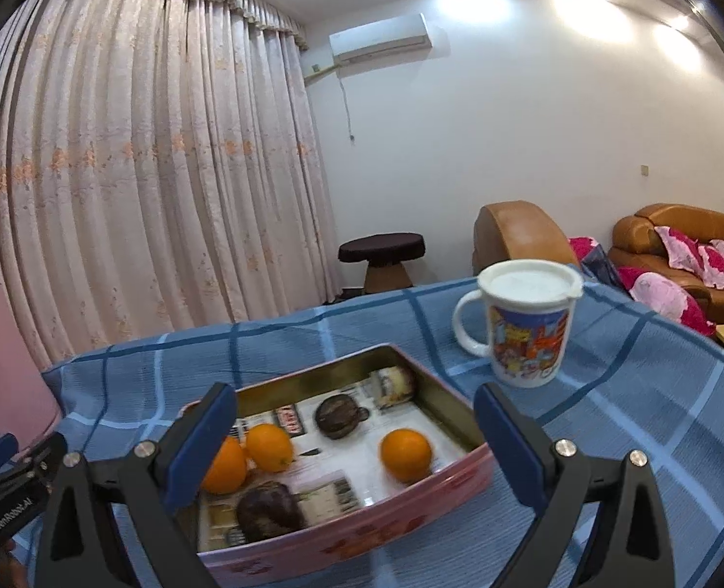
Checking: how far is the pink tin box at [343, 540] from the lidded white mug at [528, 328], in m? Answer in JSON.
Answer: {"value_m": 0.200}
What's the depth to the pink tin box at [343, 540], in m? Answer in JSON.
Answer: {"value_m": 0.113}
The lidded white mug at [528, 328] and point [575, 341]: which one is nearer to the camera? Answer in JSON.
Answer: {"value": "lidded white mug at [528, 328]"}
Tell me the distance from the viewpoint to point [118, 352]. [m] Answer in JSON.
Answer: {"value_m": 0.301}
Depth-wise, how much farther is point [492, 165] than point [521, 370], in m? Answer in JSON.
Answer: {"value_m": 1.812}
